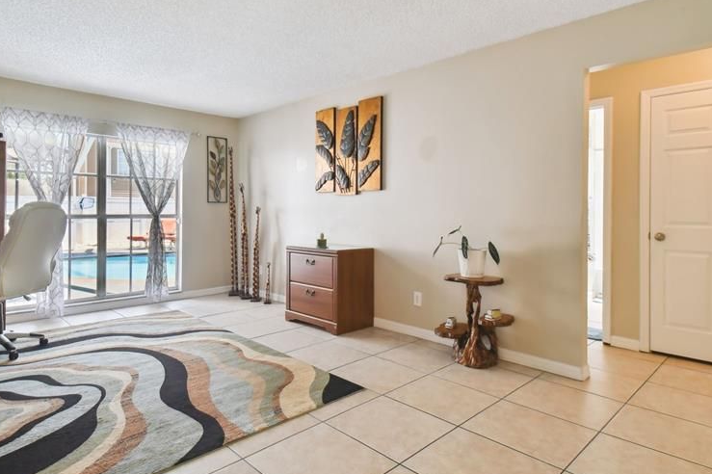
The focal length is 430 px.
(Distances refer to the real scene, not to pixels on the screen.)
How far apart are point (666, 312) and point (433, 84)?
2.58 metres

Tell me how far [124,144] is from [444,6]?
3.78 meters

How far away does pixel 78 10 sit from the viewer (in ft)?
8.15

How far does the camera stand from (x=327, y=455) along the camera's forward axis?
2.00 m

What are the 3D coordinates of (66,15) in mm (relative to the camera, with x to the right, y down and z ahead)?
(-1894, -1447, 2551)

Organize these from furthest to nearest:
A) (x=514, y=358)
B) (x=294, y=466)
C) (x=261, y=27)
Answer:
(x=514, y=358), (x=261, y=27), (x=294, y=466)

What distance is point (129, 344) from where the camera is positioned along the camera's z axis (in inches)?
133

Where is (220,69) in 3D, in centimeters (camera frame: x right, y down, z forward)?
(-123, -151, 367)

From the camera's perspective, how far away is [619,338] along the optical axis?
151 inches

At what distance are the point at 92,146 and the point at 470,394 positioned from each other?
4.53 m

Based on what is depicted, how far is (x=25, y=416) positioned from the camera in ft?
7.13

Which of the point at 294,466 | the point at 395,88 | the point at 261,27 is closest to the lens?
the point at 294,466

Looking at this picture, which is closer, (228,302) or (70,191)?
(70,191)

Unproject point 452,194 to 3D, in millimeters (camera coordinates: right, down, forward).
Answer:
(776, -364, 3621)

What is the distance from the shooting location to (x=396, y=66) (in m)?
3.79

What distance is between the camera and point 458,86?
355 cm

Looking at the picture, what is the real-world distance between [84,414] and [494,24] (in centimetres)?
349

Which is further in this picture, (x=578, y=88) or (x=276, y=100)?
(x=276, y=100)

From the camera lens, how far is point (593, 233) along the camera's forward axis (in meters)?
6.42

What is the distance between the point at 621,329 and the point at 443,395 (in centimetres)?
202

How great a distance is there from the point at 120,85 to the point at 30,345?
257 cm

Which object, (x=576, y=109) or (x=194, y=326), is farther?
(x=194, y=326)

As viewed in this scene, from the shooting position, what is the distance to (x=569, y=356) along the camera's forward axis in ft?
10.2
